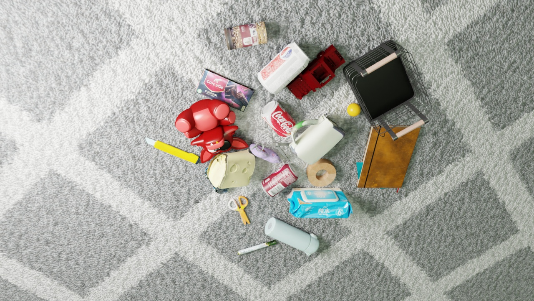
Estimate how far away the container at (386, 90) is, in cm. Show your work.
Opposite edges: (369, 51), (413, 130)
True size ~ 25.4 cm
Size in pixels = sqrt((413 - 369)**2 + (130 - 51)**2) = 90 px
Focal length ~ 380 px
Depth = focal length * true size / size in pixels = 380 * 25.4 / 90 = 107.2 cm
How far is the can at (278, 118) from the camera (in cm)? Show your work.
Opposite edges: (264, 106), (290, 134)
True size ~ 11.3 cm
Size in pixels = sqrt((290 - 264)**2 + (134 - 106)**2) = 38 px
Depth = focal length * true size / size in pixels = 380 * 11.3 / 38 = 113.0 cm
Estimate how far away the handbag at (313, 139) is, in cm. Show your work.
Opposite edges: (297, 157), (335, 123)
True size ~ 14.9 cm
Size in pixels = sqrt((335 - 297)**2 + (157 - 123)**2) = 51 px
Depth = focal length * true size / size in pixels = 380 * 14.9 / 51 = 111.0 cm
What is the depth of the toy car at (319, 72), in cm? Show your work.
Opposite edges: (338, 52), (295, 96)
True size ~ 17.2 cm
Size in pixels = sqrt((338 - 295)**2 + (96 - 52)**2) = 62 px
Depth = focal length * true size / size in pixels = 380 * 17.2 / 62 = 105.4 cm
